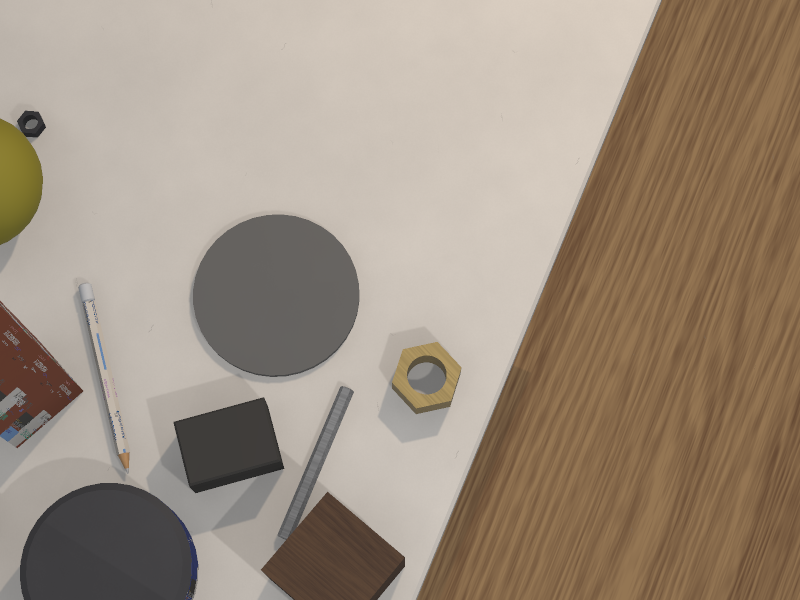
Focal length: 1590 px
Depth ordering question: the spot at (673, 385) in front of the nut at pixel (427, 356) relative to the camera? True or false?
false

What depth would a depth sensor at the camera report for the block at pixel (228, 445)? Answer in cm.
around 80.6 cm

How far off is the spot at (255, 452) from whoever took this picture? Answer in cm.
around 80.5 cm

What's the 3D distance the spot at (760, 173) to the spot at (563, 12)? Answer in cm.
around 79.8 cm

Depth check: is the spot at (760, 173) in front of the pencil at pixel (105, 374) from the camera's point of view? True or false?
false

